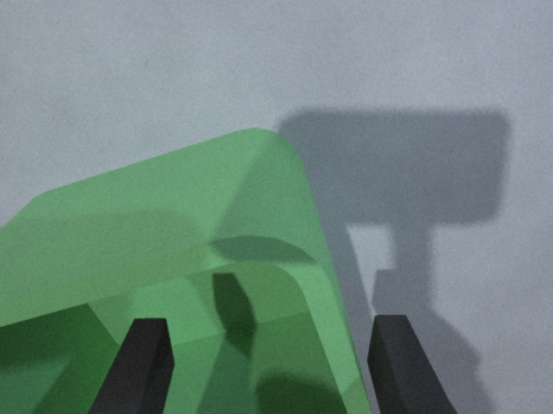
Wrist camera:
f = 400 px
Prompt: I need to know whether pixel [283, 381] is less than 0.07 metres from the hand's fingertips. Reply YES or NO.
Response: YES.

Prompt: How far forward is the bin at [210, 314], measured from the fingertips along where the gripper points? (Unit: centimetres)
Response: 5.9 centimetres forward.

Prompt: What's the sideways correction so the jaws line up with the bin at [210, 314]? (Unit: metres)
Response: It's 0.030 metres to the left.

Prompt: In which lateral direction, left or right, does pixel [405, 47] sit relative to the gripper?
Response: Easy: right.

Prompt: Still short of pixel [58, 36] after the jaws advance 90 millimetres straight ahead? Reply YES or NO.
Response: NO.

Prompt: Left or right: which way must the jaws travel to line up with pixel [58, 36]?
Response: Left, judging by the image.

